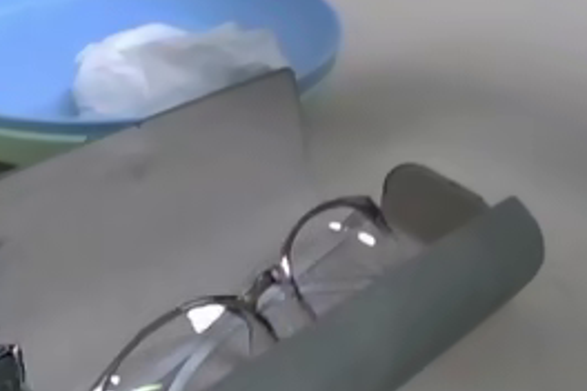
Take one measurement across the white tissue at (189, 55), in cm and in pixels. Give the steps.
Real span ≈ 7.4 cm
Edges: (74, 94), (264, 31)
Span in pixels = √((264 - 74)² + (94 - 31)²) = 200 px
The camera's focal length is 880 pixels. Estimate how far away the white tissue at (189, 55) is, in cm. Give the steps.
Distance from the camera = focal length · real span / span in pixels = 880 · 7.4 / 200 = 32.6 cm
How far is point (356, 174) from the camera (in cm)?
33.7
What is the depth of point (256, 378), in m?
0.196
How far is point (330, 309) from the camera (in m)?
0.218
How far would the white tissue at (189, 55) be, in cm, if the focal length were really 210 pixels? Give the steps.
Distance from the camera = focal length · real span / span in pixels = 210 · 7.4 / 200 = 7.8 cm
